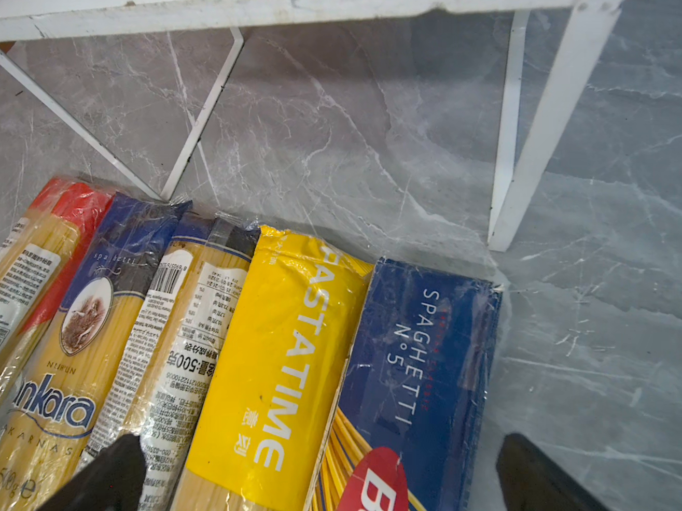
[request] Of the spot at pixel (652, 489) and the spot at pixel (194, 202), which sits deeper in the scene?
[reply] The spot at pixel (194, 202).
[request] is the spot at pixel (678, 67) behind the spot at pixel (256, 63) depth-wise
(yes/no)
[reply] No.
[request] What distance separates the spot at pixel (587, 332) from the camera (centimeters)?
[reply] 20.8cm.
